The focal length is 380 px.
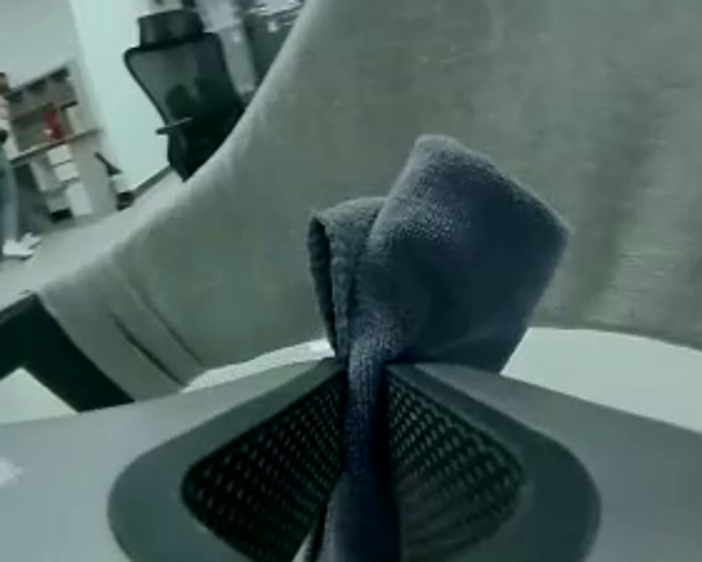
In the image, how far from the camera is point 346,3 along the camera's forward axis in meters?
0.182

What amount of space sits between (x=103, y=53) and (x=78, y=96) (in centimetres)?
48.6

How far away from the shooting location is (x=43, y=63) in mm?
2254

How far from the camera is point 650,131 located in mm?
134

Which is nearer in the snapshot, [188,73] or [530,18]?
[530,18]

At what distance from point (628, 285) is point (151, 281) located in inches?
10.67

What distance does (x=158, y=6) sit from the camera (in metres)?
3.347

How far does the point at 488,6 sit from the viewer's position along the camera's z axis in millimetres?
151

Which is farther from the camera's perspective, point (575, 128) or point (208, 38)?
point (208, 38)

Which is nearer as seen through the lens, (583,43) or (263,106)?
(583,43)

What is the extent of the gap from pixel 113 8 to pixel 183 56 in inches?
90.94

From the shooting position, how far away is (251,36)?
406.9 centimetres

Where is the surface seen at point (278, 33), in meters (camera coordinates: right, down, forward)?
(-0.973, -3.077, 4.078)

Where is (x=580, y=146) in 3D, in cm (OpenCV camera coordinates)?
(11.3, -6.1, 15.8)

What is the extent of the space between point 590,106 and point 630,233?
6.7cm

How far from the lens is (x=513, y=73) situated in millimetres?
161

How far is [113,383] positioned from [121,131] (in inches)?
134.45

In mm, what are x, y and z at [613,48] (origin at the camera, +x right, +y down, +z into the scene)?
(120, -98, 127)

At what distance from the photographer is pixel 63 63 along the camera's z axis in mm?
2267

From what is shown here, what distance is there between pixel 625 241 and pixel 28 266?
9.980 ft

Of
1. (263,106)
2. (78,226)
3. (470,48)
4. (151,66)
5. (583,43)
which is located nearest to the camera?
(583,43)

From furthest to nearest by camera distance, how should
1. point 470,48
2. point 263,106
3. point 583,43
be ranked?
point 263,106 → point 470,48 → point 583,43

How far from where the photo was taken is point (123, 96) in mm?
2848
